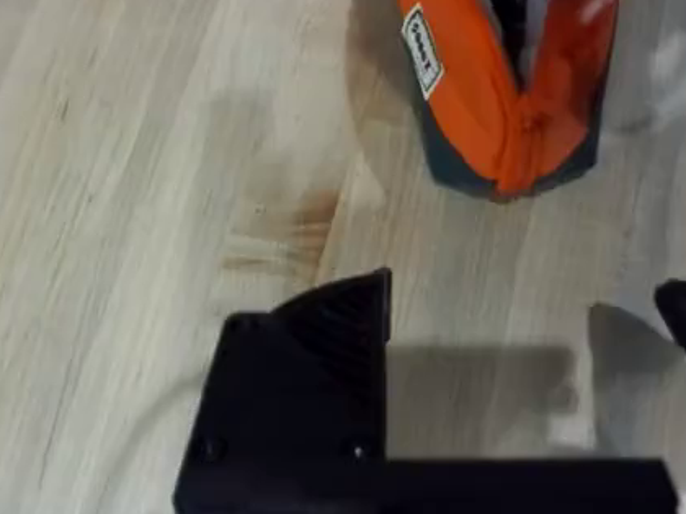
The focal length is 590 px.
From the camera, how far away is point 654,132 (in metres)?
0.29

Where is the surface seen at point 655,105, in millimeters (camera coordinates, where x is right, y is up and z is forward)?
(159, 77, 290)

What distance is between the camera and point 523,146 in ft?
0.75

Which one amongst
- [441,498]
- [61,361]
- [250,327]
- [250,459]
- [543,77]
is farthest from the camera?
[61,361]

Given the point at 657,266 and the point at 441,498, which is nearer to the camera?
the point at 441,498

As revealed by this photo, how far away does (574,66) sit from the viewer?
0.22 metres

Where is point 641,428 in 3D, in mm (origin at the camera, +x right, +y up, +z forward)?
(132, -76, 255)

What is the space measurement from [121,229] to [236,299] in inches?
2.63

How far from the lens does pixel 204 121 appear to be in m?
0.31

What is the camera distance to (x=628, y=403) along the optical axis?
258 mm

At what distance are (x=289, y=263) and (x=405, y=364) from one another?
7.3 cm

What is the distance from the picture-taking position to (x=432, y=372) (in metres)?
0.27

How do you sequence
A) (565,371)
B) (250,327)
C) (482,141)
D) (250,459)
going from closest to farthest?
(250,459)
(250,327)
(482,141)
(565,371)

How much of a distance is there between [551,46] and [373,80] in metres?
0.11

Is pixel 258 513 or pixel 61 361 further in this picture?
pixel 61 361

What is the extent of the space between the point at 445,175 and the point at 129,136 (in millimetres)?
159

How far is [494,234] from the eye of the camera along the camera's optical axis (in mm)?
281

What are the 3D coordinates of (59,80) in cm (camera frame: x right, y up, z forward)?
(-14.5, 9.1, 31.9)

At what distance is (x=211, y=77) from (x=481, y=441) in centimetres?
22.3

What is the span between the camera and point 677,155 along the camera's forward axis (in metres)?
0.28

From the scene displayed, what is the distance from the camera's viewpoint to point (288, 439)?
0.412ft

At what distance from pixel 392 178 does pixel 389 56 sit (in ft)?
0.22

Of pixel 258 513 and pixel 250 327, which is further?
pixel 250 327
